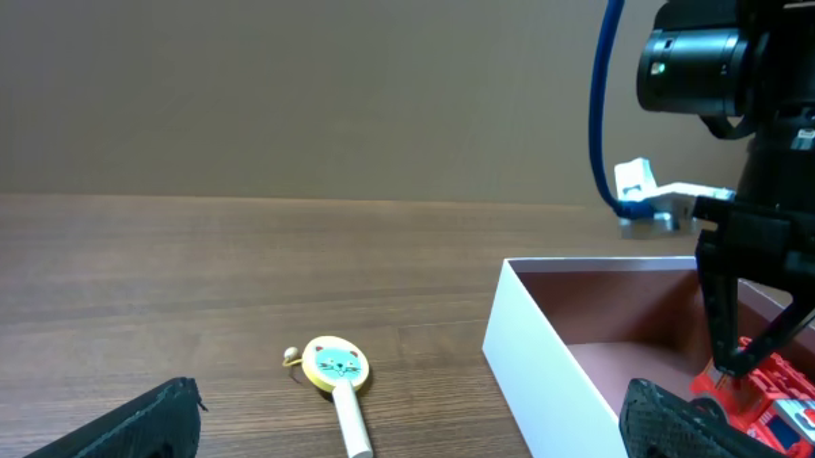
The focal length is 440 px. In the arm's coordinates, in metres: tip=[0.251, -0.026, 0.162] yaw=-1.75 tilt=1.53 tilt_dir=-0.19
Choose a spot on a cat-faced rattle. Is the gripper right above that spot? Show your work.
Cat-faced rattle: pixel (335, 366)
Spot straight below the gripper: below the image
Offset right in the image: about -0.039 m
Offset up in the image: about 0.167 m
Image right, in the arm's axes = (cos(yaw), sin(yaw)) = (cos(-1.75), sin(-1.75)) = (-0.178, -0.984)
Image up, in the arm's axes = (-sin(yaw), cos(yaw)) = (0.984, -0.178)
Move = offset right * image right + offset up * image up = -0.039 * (-0.178, -0.984) + 0.167 * (0.984, -0.178) = (0.171, 0.009) m
New position = tip + move = (0.251, -0.026) + (0.171, 0.009) = (0.422, -0.017) m
Distance to move = sqrt(0.171^2 + 0.009^2) = 0.171 m
Lined up (within 0.02 m)? 0.171 >= 0.02, so no
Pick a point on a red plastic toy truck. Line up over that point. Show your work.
Red plastic toy truck: pixel (769, 404)
Spot straight below the gripper: below the image
Offset right in the image: about 0.235 m
Offset up in the image: about 0.124 m
Image right, in the arm's axes = (cos(yaw), sin(yaw)) = (cos(-1.75), sin(-1.75)) = (-0.178, -0.984)
Image up, in the arm's axes = (-sin(yaw), cos(yaw)) = (0.984, -0.178)
Move = offset right * image right + offset up * image up = 0.235 * (-0.178, -0.984) + 0.124 * (0.984, -0.178) = (0.080, -0.253) m
New position = tip + move = (0.251, -0.026) + (0.080, -0.253) = (0.331, -0.279) m
Distance to move = sqrt(0.080^2 + (-0.253)^2) = 0.265 m
Already lined up (within 0.02 m)? 0.265 >= 0.02, so no
